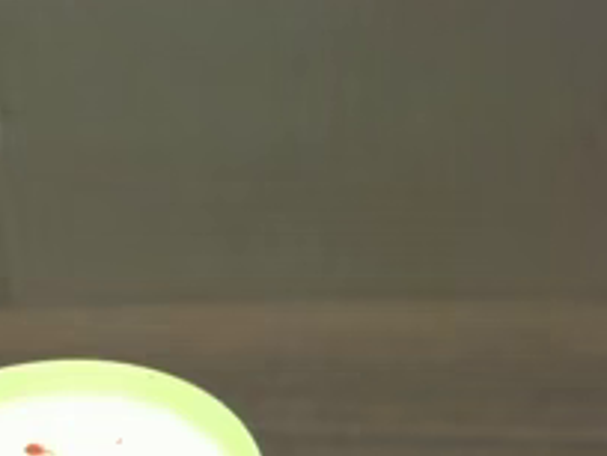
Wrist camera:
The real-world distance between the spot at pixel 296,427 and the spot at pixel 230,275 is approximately 17 cm.
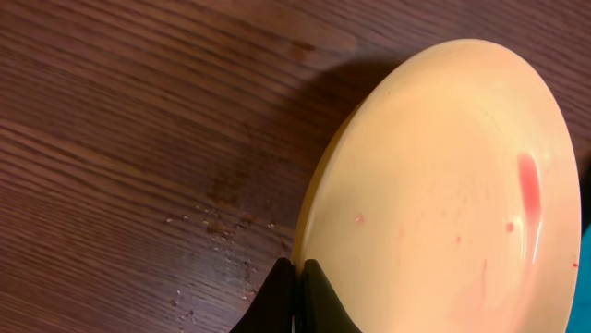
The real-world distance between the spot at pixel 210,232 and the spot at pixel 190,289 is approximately 4 cm.
